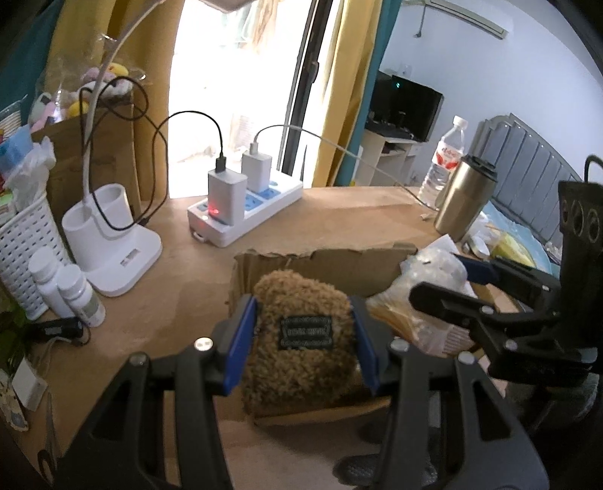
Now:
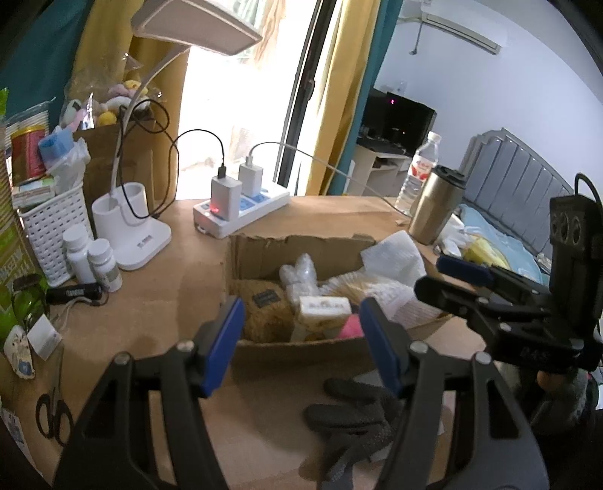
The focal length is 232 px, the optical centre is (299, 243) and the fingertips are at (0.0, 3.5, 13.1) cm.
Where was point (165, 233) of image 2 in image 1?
[154, 245]
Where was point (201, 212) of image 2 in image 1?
[198, 215]
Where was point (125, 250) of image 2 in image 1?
[106, 271]
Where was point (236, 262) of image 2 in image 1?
[245, 287]
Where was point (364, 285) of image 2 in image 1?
[409, 309]
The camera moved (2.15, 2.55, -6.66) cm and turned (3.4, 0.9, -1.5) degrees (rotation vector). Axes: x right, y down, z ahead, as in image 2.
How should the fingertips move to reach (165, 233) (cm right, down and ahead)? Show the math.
In image 1: (154, 245)
Lens distortion: large, but it has little effect on this depth
With the camera's turn undone = (154, 245) rotated by (-3.4, -0.9, 1.5) degrees = (148, 255)
Shift in y = 255 - 233 = 22 px
Pixels from centre = 255 - 243 = 12 px
Depth = (focal length × move down - pixels from centre × move ahead) / shift = (232 × 2.55 - 12 × (-6.66)) / 22 = (591.6 - (-79.92)) / 22 = 671.52 / 22 = 30.5 cm
Right of the camera ≈ -20.1 cm
Down from the camera ≈ -1.5 cm
From the fingertips = (right, down, depth) - fingertips = (-20.1, -1.5, 30.5) - (0.0, 3.5, 13.1) = (-20.1, -5.0, 17.4) cm
Would closing now pinch that exact spot? no
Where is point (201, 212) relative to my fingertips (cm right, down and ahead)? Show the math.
In image 1: (198, 215)
Lens distortion: too large to triangulate
Estimated depth ≈ 33.3 cm
Right of the camera ≈ -15.1 cm
Down from the camera ≈ -4.9 cm
From the fingertips = (right, down, depth) - fingertips = (-15.1, -4.9, 33.3) - (0.0, 3.5, 13.1) = (-15.1, -8.4, 20.2) cm
Would closing now pinch that exact spot? no
